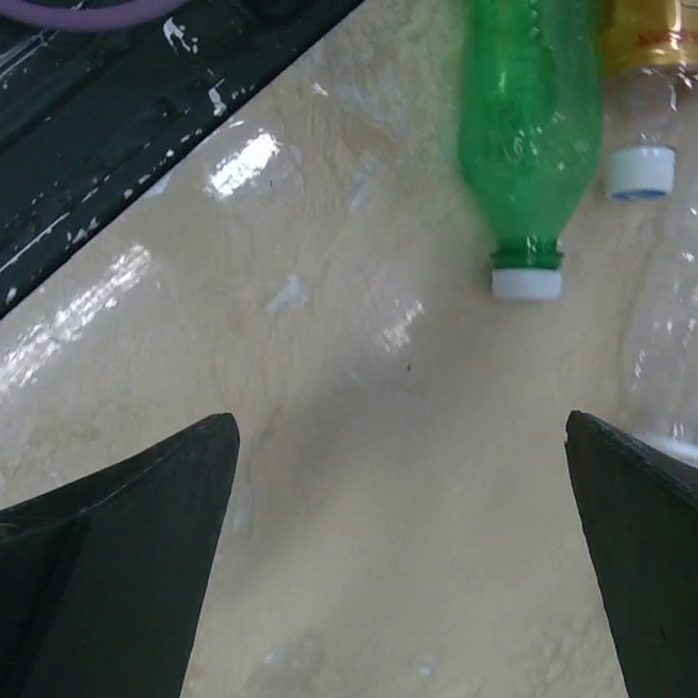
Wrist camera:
If the yellow-label bottle at x=660, y=44 and the green bottle at x=531, y=79 were packed in a box in reverse order from how the photo shows them, which side would the yellow-label bottle at x=660, y=44 be on, right or left? Answer: Left
Viewing the camera frame through a mirror by mistake, on which side of the gripper would the yellow-label bottle at x=660, y=44 seem to be, left or right? Answer: Left
Which of the yellow-label bottle at x=660, y=44 or the white cap at x=637, y=173 leaves more empty space between itself and the top of the image? Answer: The white cap
Which direction, left or right, do you sweep the white cap at x=637, y=173 to get it farther from the gripper, as the camera sees it? Answer: Right
A box must be placed so both the green bottle at x=531, y=79 and the white cap at x=637, y=173 are to its left in the image. Which one should it sit just beside, the white cap at x=637, y=173 or the green bottle at x=531, y=79? Answer: The white cap
Trimming the picture strip by strip from its top, does the yellow-label bottle at x=660, y=44 survive longer than the white cap at x=637, y=173? Answer: No
